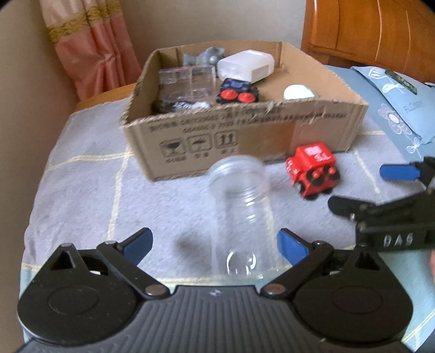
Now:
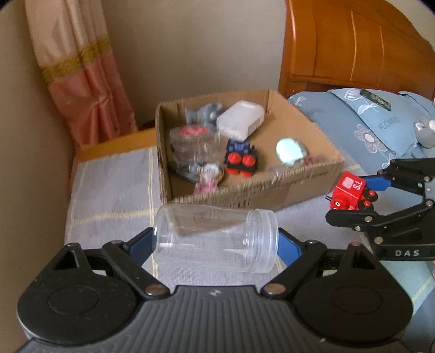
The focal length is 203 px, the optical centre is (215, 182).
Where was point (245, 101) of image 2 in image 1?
[253, 50]
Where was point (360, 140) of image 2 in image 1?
[383, 118]
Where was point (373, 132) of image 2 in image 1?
[397, 113]
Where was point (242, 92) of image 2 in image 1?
[250, 41]
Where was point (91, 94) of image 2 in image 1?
[97, 52]
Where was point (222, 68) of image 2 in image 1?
[239, 37]
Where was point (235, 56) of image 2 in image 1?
[253, 25]
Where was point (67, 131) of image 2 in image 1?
[72, 91]
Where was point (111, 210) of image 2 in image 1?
[86, 152]
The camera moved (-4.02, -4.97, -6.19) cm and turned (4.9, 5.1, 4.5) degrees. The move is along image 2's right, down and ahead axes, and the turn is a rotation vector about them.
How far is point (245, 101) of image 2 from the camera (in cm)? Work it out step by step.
Match in image 1: (253, 50)
Lens distortion: too large to triangulate
Estimated depth ≈ 39.5 cm
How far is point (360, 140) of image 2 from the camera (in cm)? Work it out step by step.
Match in image 1: (383, 118)
Lens distortion: too large to triangulate
Estimated depth ≈ 57.0 cm
